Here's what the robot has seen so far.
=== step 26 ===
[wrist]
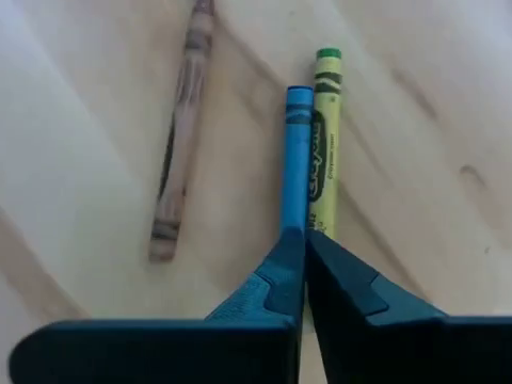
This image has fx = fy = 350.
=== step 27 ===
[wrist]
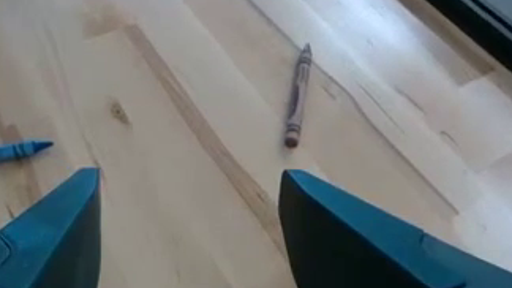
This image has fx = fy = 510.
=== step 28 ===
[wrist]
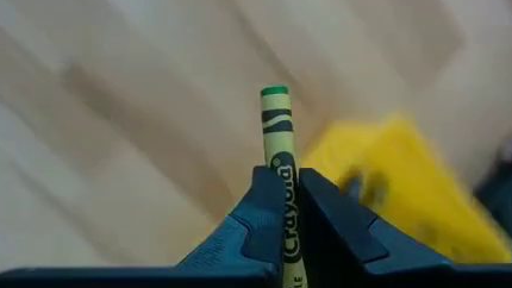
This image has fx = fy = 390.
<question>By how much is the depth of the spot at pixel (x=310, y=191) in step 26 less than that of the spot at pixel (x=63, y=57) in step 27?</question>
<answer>22.7 centimetres.</answer>
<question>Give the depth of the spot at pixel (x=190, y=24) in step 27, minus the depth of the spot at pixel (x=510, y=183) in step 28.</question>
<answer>13.8 centimetres.</answer>
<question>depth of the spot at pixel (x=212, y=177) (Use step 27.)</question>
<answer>30.7 centimetres.</answer>
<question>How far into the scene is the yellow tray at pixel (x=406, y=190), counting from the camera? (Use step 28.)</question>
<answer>22.3 centimetres.</answer>
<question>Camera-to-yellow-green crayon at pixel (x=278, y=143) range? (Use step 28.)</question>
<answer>10.1 centimetres.</answer>
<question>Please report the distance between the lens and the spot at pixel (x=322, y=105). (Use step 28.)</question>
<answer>21.4 centimetres.</answer>
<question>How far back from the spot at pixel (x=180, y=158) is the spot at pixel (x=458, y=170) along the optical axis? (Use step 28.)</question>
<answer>3.9 centimetres.</answer>
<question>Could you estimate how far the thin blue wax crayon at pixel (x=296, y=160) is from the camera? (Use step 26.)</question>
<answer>10.0 centimetres.</answer>
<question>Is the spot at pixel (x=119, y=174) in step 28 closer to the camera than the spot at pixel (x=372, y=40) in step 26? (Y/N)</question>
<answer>N.</answer>
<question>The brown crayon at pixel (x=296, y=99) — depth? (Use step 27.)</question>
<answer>35.4 centimetres.</answer>
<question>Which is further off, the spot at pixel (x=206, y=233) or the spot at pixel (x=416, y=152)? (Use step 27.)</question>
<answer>The spot at pixel (x=416, y=152).</answer>
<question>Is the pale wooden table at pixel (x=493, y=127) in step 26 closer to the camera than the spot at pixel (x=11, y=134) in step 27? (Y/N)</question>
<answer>Y.</answer>
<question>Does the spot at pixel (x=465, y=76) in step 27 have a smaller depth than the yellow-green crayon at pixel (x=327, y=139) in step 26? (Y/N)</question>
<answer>N.</answer>
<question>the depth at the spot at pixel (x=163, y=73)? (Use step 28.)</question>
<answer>19.3 centimetres.</answer>
